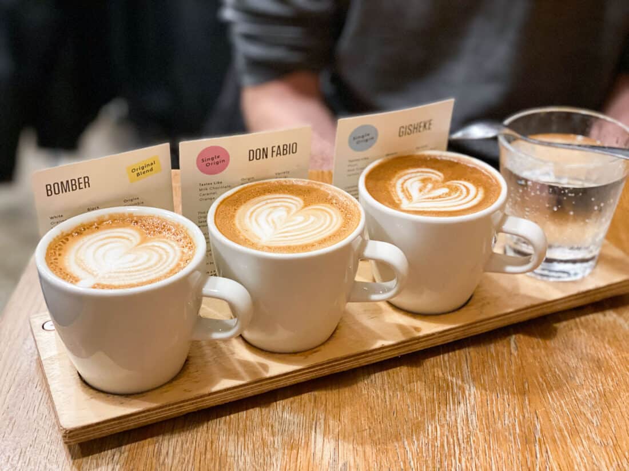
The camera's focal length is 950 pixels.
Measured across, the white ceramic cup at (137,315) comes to 9 cm.
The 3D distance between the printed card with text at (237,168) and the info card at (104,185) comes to 8 cm.
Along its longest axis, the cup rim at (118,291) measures 9 cm.
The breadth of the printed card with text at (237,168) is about 8 cm.
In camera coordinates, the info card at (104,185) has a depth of 52 cm.
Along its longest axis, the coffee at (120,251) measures 8 cm.
